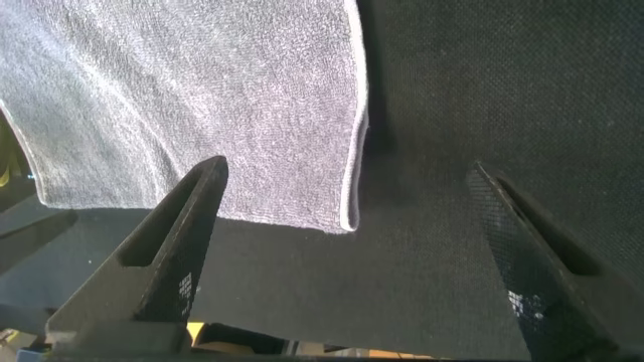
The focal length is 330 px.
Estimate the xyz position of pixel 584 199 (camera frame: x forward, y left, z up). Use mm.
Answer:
(177, -145, -8)

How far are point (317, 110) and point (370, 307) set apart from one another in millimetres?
165

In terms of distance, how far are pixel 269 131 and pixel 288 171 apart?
0.098 feet

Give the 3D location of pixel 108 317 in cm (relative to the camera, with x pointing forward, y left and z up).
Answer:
(6.6, 4.3, -2.7)

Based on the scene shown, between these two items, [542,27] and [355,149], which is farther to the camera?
[355,149]

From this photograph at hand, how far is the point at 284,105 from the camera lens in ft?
0.66

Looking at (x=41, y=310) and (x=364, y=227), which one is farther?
(x=41, y=310)

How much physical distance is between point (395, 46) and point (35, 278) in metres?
0.54

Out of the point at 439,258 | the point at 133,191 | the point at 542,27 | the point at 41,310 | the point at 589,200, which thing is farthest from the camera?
the point at 41,310

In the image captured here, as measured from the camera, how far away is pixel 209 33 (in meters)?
0.19

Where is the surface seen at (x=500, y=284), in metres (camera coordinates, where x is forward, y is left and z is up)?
(0.217, -0.121, -0.067)

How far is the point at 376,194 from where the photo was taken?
0.21 meters

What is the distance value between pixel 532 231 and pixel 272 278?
23.0cm

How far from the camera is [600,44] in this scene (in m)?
0.15

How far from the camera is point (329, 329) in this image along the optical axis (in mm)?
293

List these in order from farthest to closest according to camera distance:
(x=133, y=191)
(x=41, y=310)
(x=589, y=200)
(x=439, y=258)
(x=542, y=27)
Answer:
(x=41, y=310) → (x=133, y=191) → (x=439, y=258) → (x=589, y=200) → (x=542, y=27)

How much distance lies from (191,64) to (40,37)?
0.12 metres

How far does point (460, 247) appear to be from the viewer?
21.4cm

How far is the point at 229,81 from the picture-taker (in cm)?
20.4

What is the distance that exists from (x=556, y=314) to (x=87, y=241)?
41.7 cm

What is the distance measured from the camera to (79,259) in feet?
1.23

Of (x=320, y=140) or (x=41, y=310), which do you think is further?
(x=41, y=310)

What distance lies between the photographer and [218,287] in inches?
12.43
